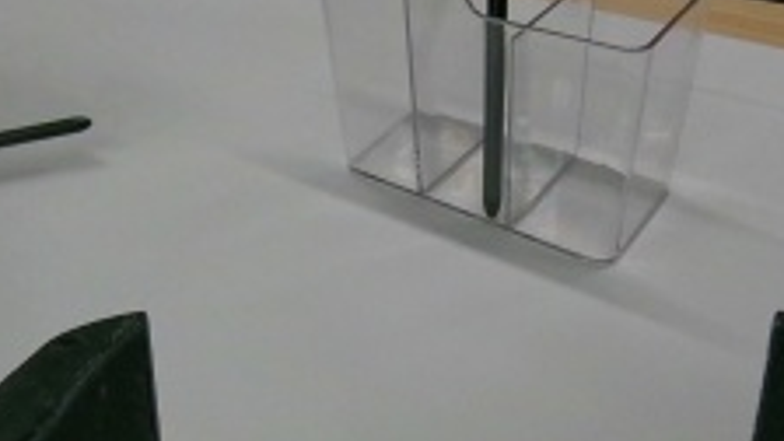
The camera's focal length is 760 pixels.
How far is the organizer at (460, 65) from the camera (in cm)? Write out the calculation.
Actual size ~ 13.1 cm
Edge pixels: (332, 47), (688, 98)
Size in the image = sqrt((688 - 332)**2 + (98 - 47)**2) = 360 px
Distance from the camera = focal length * actual size / size in the image = 760 * 13.1 / 360 = 27.7 cm
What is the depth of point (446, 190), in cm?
30.4
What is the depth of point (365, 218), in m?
0.311
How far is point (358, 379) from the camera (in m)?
0.251
